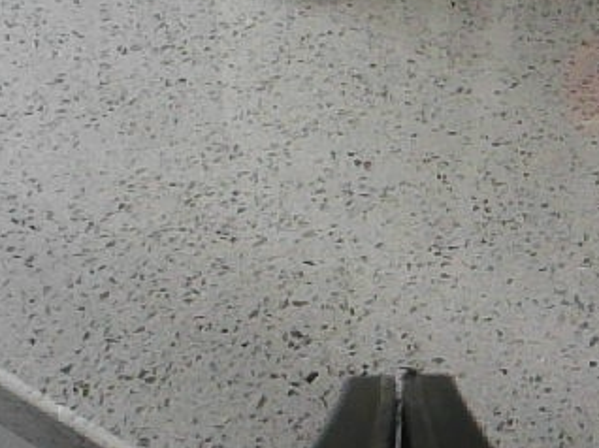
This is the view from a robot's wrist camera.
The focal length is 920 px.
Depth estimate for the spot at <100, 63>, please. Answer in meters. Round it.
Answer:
0.31 m
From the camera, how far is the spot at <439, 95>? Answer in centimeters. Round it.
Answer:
30 cm
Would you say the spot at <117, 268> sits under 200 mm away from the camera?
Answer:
No
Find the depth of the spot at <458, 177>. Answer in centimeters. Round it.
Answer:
28 cm
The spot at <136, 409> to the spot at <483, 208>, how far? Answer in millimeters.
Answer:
114 mm
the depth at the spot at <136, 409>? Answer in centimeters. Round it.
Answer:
24 cm
